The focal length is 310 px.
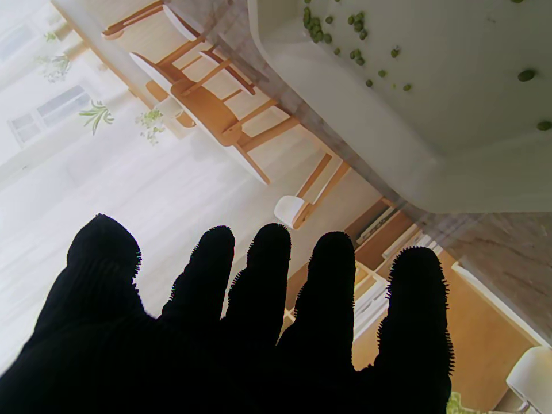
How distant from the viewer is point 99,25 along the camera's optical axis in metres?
0.633

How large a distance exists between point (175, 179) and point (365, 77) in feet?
1.056

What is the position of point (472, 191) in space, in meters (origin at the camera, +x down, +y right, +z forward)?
(-0.010, 0.132, 0.231)

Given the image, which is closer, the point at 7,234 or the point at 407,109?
the point at 407,109

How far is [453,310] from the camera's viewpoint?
44.3cm

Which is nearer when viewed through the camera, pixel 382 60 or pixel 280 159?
pixel 382 60

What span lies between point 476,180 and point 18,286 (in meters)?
0.560

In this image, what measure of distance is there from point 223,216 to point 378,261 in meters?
0.230

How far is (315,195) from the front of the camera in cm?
49.8

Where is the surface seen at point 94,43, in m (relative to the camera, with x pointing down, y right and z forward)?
(-0.348, -0.386, 0.625)

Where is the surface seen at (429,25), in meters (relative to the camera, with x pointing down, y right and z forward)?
(-0.106, 0.088, 0.196)

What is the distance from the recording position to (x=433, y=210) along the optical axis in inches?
10.66

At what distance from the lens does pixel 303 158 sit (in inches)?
20.61

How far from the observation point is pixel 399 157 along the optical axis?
0.302 meters

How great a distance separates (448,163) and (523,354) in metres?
0.313

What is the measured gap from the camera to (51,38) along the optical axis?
2.031 ft

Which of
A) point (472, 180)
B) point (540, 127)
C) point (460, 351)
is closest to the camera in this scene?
point (540, 127)

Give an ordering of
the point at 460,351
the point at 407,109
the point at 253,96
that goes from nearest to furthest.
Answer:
the point at 407,109
the point at 460,351
the point at 253,96

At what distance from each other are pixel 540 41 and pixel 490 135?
7.7 cm

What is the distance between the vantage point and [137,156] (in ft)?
1.646

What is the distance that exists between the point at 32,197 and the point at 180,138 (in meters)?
0.261

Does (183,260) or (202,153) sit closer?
(183,260)

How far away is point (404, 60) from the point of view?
233 mm
